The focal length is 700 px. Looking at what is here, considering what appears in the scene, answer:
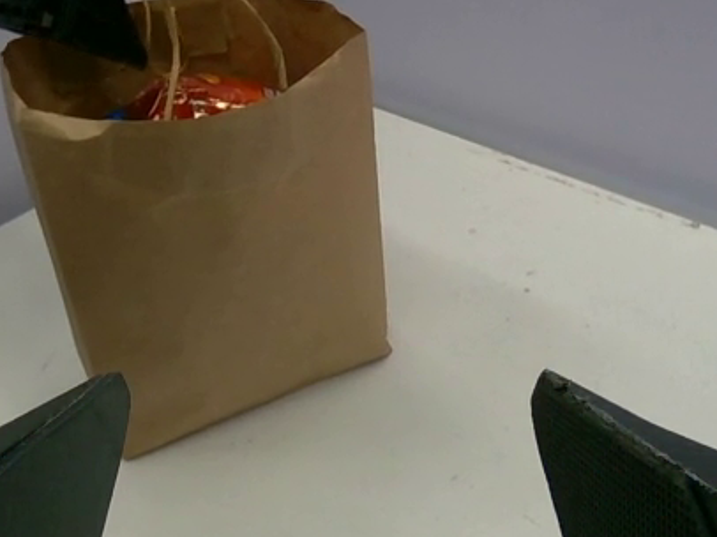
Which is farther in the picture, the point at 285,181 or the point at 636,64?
the point at 636,64

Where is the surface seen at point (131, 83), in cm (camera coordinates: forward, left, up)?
(54.4, 17.9, 14.6)

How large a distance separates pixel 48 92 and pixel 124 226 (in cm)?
16.6

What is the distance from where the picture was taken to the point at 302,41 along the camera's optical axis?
0.514 meters

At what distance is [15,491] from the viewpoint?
9.4 cm

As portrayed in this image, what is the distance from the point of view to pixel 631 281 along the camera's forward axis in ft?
2.305

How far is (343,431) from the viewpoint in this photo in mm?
581

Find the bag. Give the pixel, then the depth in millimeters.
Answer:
(212, 258), 469 millimeters

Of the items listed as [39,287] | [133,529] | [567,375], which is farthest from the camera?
[39,287]

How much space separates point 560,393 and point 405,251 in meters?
0.626

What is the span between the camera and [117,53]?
1.651 feet

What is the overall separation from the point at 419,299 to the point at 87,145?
1.286 ft

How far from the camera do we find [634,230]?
76.2 centimetres

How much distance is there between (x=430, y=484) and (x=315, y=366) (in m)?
0.136

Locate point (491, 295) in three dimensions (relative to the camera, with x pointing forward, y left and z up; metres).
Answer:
(0.698, -0.132, -0.028)

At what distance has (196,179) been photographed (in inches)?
16.59

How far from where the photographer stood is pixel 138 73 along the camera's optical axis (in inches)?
21.26

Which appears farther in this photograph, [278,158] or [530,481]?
[530,481]
